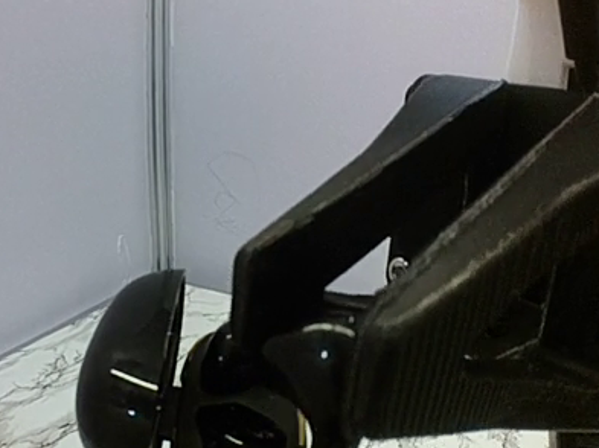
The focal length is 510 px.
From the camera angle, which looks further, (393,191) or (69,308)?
(69,308)

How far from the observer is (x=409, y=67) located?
2.440ft

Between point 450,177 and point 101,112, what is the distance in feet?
2.678

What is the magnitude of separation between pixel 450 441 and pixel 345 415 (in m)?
0.545

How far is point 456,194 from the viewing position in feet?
0.342

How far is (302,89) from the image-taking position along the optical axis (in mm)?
823

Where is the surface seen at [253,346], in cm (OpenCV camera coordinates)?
(-0.6, 1.7, 6.9)

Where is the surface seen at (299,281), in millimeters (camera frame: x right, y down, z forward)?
(0, 8, 72)

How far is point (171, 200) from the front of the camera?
0.982 meters

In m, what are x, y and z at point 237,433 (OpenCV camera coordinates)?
(-0.009, 0.033, 0.077)

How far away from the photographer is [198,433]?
0.075 meters

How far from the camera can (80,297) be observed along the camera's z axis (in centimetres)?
81.1

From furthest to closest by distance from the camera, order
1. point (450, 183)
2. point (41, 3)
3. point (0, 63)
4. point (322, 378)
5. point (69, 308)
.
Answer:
point (69, 308) → point (41, 3) → point (0, 63) → point (450, 183) → point (322, 378)

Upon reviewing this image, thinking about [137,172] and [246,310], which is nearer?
[246,310]

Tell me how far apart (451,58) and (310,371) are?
2.418 ft

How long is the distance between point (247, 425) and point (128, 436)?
0.062 ft

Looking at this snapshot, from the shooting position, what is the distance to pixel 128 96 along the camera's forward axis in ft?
2.830

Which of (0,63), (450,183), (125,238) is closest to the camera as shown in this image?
(450,183)

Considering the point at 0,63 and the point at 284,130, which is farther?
the point at 284,130

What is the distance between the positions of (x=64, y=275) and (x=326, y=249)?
0.803 metres

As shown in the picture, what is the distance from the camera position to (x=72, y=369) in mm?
626

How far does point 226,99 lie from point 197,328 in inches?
15.70

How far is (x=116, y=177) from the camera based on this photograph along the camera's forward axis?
2.829 ft
